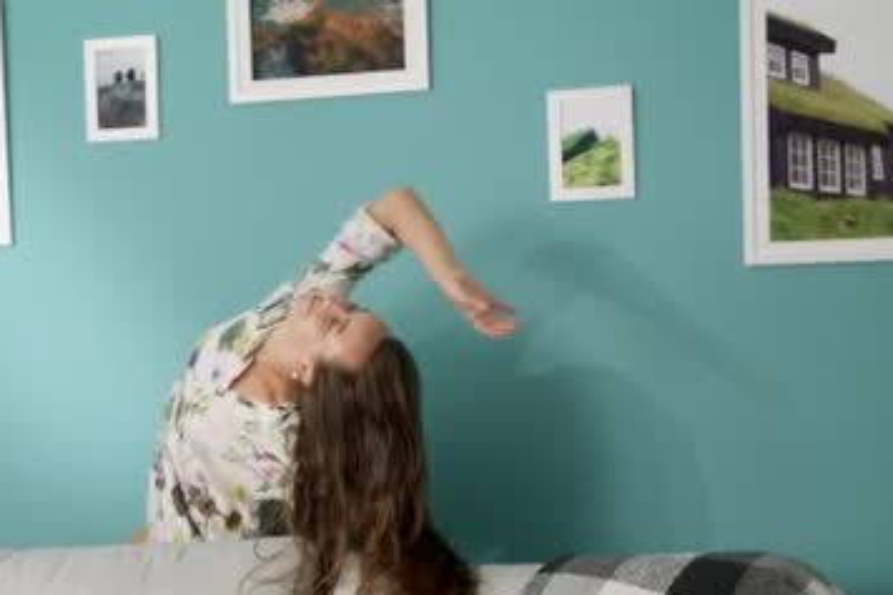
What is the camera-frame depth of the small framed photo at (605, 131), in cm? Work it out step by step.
Edges: (590, 87), (590, 201)
Real span across the view ≈ 24.2 cm
Apparent span = 201 - 87 = 114 px
Focal length ≈ 1800 px
Depth = focal length * real span / apparent span = 1800 * 24.2 / 114 = 382.1 cm
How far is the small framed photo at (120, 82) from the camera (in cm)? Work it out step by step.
Edges: (120, 37), (120, 141)
Real span across the view ≈ 24.4 cm
Apparent span = 141 - 37 = 104 px
Depth = focal length * real span / apparent span = 1800 * 24.4 / 104 = 422.3 cm
